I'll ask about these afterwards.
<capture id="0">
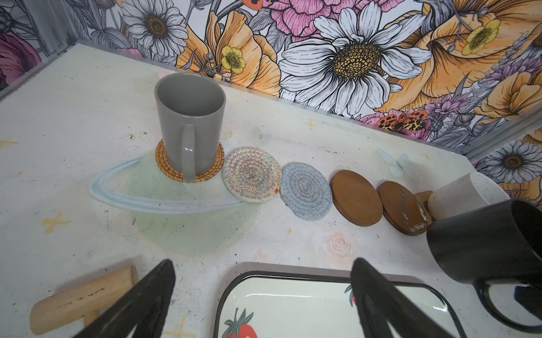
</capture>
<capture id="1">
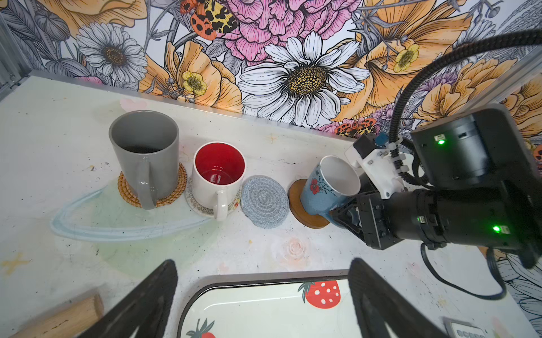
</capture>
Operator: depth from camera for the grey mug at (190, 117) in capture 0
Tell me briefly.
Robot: Roughly 8.1 inches.
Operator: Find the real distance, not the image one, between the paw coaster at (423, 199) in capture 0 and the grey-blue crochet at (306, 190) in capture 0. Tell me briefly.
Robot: About 11.6 inches, straight-line.
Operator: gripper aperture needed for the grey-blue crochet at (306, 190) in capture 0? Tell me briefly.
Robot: Just about 4.3 inches.
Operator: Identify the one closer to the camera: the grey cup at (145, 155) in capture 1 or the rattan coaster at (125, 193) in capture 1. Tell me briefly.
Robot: Going with the grey cup.
